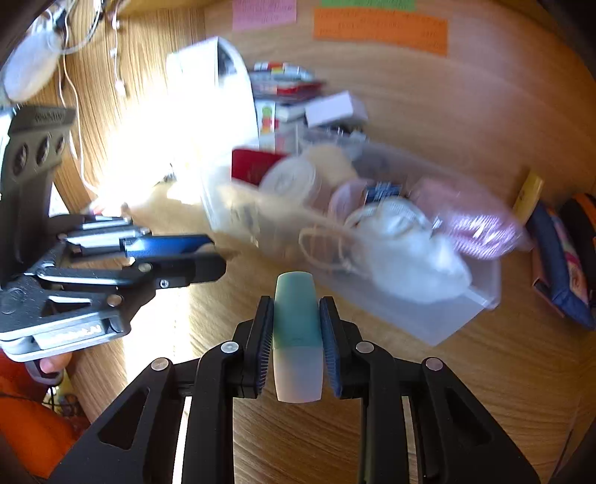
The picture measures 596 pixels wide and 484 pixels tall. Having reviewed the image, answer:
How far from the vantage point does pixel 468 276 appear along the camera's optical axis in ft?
0.354

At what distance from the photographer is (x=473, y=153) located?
247 mm

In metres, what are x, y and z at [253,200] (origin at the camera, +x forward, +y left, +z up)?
(0.170, 0.032, 0.035)

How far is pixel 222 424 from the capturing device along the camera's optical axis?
0.046m

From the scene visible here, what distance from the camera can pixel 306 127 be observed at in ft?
0.909

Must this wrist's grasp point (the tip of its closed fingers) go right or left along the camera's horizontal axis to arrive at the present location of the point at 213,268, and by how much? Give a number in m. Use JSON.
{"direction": "left", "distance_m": 0.050}

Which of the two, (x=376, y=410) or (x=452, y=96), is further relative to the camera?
(x=452, y=96)

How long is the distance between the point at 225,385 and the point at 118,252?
0.121 metres

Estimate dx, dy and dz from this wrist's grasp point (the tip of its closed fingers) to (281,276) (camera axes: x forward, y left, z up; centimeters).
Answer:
(0.6, 0.9, 1.9)

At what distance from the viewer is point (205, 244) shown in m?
0.149

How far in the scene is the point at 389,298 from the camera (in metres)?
0.147

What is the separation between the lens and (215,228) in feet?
0.815

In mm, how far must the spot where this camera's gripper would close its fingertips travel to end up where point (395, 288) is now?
64

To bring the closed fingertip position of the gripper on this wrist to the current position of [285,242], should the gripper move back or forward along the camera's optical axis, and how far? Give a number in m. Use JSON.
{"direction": "forward", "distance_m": 0.055}

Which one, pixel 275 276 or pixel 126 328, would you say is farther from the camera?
pixel 275 276

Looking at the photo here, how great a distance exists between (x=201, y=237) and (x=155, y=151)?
358 millimetres

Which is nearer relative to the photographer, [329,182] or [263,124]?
[329,182]

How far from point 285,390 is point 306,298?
5.0 cm

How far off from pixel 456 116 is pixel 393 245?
28.3cm

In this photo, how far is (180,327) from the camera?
0.543 ft

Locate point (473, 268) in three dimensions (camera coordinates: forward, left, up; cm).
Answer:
(11.2, -11.2, -1.4)

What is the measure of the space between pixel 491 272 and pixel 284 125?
300mm

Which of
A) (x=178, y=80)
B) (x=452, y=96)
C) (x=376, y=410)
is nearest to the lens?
(x=376, y=410)

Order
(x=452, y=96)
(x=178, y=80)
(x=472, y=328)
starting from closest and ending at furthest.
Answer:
1. (x=472, y=328)
2. (x=452, y=96)
3. (x=178, y=80)

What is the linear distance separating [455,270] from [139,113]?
49.8 cm

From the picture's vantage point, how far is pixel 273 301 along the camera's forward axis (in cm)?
12.1

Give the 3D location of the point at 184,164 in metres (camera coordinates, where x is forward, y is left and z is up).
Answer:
(0.375, 0.208, 0.156)
